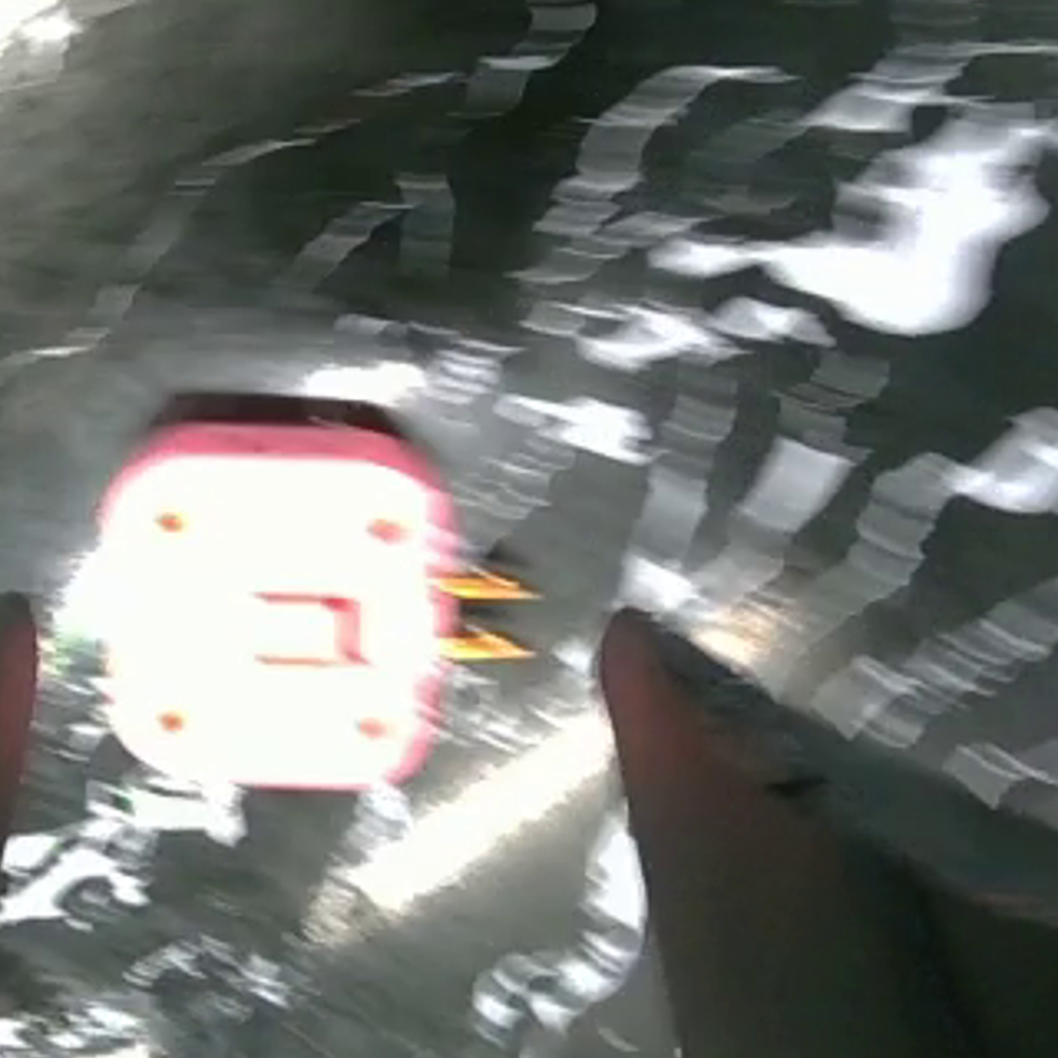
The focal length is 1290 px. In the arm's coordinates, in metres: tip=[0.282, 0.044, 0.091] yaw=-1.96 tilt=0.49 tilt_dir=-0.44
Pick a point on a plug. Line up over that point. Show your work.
Plug: pixel (272, 600)
Going straight down, the gripper lands at: (315, 436)
Offset right in the image ≈ -0.008 m
Offset up in the image ≈ -0.029 m
Image right, in the arm's axes = (cos(yaw), sin(yaw)) = (cos(-1.96), sin(-1.96)) = (-0.379, -0.925)
Image up, in the arm's axes = (-sin(yaw), cos(yaw)) = (0.925, -0.379)
Move = offset right × image right + offset up × image up = -0.008 × (-0.379, -0.925) + (-0.029) × (0.925, -0.379) = (-0.024, 0.018) m
New position = tip + move = (0.282, 0.044) + (-0.024, 0.018) = (0.258, 0.062) m
Length of the move = √((-0.024)² + 0.018²) = 0.030 m
Lined up to begin with (within 0.02 m)? 0.030 ≥ 0.02, so no
